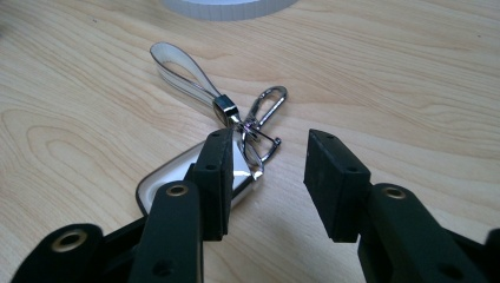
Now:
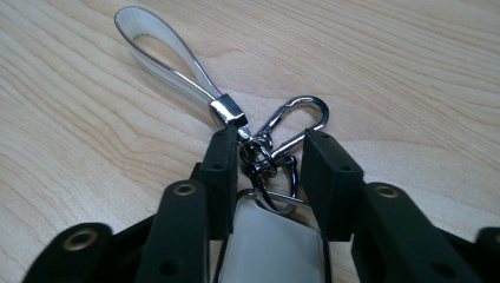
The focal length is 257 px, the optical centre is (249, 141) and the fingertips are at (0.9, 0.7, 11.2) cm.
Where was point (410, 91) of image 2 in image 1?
[344, 74]
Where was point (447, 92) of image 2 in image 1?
[368, 75]
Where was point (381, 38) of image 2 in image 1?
[326, 45]
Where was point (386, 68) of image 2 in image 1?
[328, 62]
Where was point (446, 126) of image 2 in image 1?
[366, 94]
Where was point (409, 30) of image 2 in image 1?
[345, 40]
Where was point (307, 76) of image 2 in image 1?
[275, 68]
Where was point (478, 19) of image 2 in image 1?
[391, 33]
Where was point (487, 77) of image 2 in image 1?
[396, 66]
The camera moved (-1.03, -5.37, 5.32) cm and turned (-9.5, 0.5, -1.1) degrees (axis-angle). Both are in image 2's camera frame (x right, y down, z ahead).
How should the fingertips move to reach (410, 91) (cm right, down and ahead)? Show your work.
In image 1: (344, 74)
Lens distortion: small
Without the rotation = (344, 74) rotated by (9.5, -0.5, 1.1) degrees = (349, 28)
Parallax in y = 28 - 91 = -63 px
Pixels from centre = 28 - 141 = -113 px
Depth = (focal length * move down - pixels from centre * move ahead) / parallax = (257 * (-5.37) - (-113) * 5.32) / (-63) = (-1380.09 - (-601.16)) / (-63) = -778.93 / (-63) = 12.4 cm
Right of the camera = (x - centre x) * depth / focal length = (410 - 249) * 12.4 / 257 = 7.8 cm
Down from the camera = (y - centre y) * depth / focal length = (91 - 141) * 12.4 / 257 = -2.4 cm
From the fingertips = (right, down, depth) - fingertips = (7.8, -2.4, 12.4) - (0.9, 0.7, 11.2) = (6.9, -3.1, 1.2) cm
Between the fingers? no
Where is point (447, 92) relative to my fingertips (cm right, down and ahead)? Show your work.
In image 1: (368, 75)
Lens distortion: small
Without the rotation = (368, 75) rotated by (9.5, -0.5, 1.1) degrees = (374, 30)
Parallax in x = 374 - 447 = -73 px
Pixels from centre = 374 - 249 = 125 px
Depth = (focal length * move right - pixels from centre * move ahead) / parallax = (257 * (-1.03) - 125 * 5.32) / (-73) = (-264.71 - 665) / (-73) = -929.71 / (-73) = 12.7 cm
Right of the camera = (x - centre x) * depth / focal length = (447 - 249) * 12.7 / 257 = 9.8 cm
Down from the camera = (y - centre y) * depth / focal length = (92 - 141) * 12.7 / 257 = -2.4 cm
From the fingertips = (right, down, depth) - fingertips = (9.8, -2.4, 12.7) - (0.9, 0.7, 11.2) = (8.9, -3.1, 1.5) cm
Between the fingers? no
